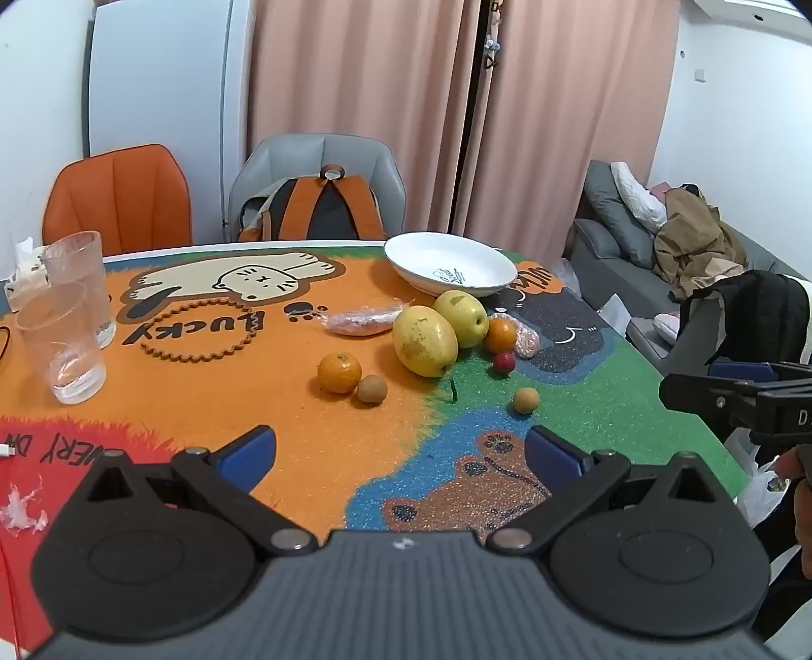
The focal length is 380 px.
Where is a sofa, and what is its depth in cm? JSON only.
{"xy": [635, 239], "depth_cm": 179.7}
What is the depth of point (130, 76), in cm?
70.3
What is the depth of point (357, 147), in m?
0.94
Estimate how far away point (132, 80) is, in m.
0.71
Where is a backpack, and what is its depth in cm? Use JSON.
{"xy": [317, 203], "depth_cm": 85.7}
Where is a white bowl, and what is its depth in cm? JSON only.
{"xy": [449, 263], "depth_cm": 60.8}
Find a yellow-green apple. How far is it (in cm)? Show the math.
Location: (461, 319)
Edge pixels: (447, 290), (481, 343)
Size in the image = sqrt((481 - 447)^2 + (343 - 290)^2) = 63 px
Real size: about 6.8 cm
Distance = focal length * real size / size in the image = 380 * 6.8 / 63 = 41.0 cm
